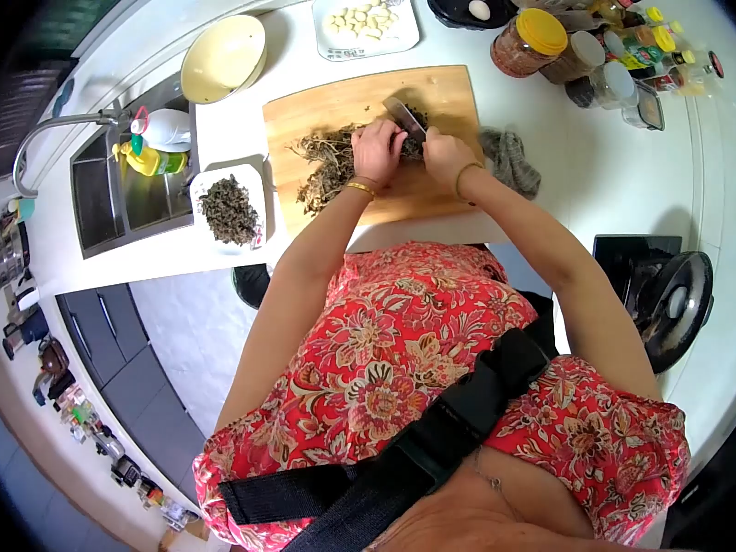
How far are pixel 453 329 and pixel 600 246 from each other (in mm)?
599

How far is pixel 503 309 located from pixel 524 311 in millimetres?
26

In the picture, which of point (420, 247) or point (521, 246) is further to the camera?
point (420, 247)

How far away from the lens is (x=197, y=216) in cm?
57.9

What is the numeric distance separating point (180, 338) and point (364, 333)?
2150mm

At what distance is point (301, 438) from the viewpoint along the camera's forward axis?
0.476 ft

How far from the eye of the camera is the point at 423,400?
15.6 centimetres

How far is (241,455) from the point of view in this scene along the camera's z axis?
14.5 centimetres

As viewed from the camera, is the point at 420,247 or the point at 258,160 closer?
the point at 420,247

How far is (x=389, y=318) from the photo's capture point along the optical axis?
0.644ft

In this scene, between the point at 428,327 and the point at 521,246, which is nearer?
the point at 428,327

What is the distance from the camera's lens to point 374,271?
16.35 inches

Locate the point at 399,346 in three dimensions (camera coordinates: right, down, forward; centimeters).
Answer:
(2.0, 4.6, 18.1)

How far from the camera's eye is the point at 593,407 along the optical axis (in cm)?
11.7

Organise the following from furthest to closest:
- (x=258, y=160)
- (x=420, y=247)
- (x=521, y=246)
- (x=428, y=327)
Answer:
(x=258, y=160) → (x=420, y=247) → (x=521, y=246) → (x=428, y=327)

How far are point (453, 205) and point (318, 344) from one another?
17.40 inches

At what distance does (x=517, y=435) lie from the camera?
0.407ft

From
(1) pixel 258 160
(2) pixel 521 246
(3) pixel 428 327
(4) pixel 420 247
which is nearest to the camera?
(3) pixel 428 327

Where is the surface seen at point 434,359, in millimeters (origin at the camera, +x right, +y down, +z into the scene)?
(43, 54, 176)

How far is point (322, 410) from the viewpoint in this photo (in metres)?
0.161

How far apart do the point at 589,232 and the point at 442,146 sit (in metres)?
0.441

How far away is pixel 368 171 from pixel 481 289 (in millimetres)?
303

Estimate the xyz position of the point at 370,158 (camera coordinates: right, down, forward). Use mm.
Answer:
(3, -187, 425)
